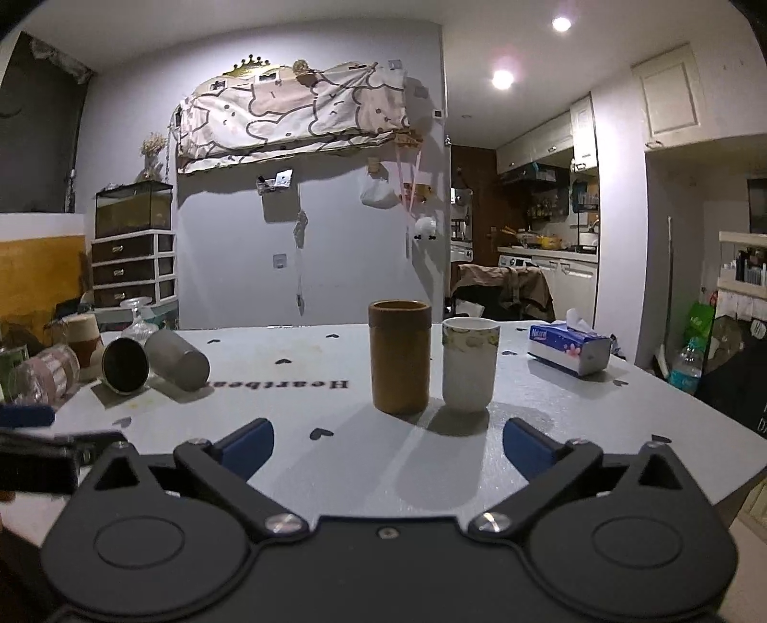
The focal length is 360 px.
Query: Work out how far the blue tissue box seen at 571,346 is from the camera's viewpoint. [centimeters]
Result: around 47.4 cm
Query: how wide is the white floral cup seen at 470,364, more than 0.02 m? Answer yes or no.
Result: yes
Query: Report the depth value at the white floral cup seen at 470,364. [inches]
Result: around 14.3 in
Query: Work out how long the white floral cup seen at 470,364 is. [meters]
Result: around 0.107 m
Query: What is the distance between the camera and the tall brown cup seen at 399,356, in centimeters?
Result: around 37.6 cm
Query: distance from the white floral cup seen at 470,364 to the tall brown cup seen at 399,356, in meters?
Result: around 0.075 m
